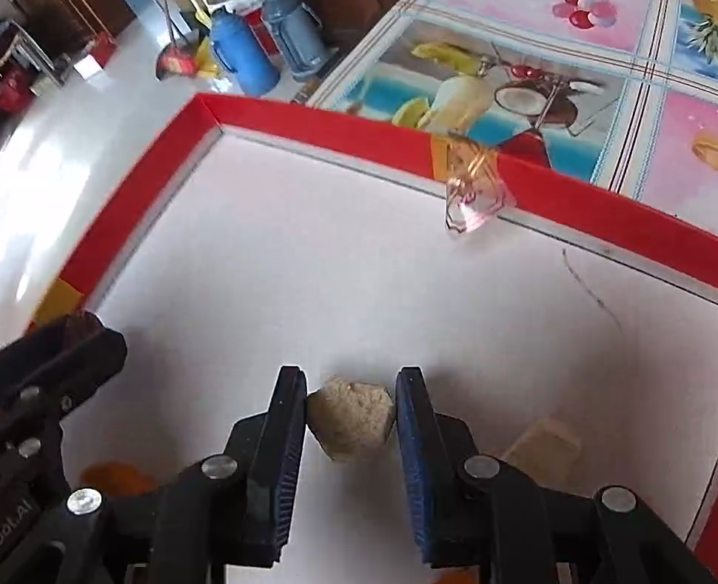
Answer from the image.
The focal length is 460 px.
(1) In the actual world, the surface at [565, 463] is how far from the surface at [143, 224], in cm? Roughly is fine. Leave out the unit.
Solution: 20
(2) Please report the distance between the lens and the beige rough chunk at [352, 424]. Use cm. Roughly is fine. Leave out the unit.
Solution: 11
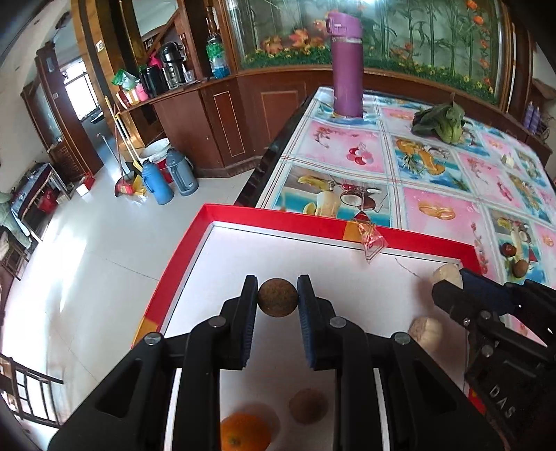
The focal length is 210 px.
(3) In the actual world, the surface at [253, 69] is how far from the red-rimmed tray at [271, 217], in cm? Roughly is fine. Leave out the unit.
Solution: 129
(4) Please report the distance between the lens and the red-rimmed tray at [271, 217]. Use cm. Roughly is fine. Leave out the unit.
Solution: 18
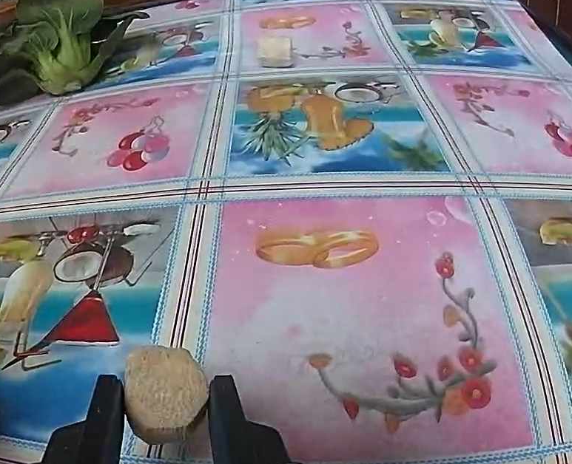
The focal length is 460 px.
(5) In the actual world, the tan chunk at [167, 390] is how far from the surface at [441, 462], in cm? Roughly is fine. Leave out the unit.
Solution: 9
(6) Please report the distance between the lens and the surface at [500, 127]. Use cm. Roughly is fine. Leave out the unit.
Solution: 27
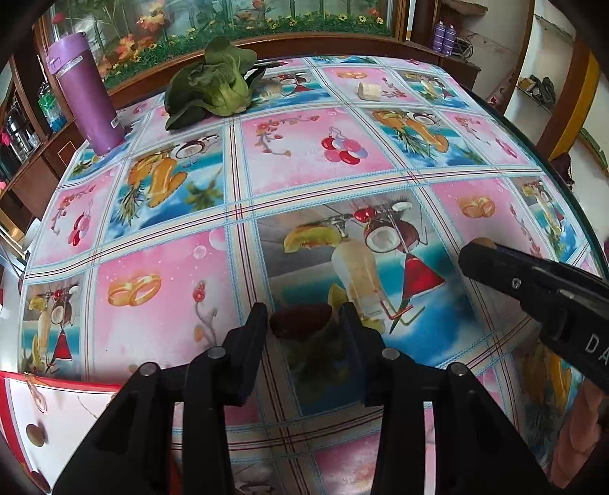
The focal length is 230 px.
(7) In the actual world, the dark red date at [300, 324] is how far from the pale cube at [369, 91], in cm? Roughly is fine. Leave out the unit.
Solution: 30
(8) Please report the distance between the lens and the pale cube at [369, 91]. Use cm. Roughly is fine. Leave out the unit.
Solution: 25
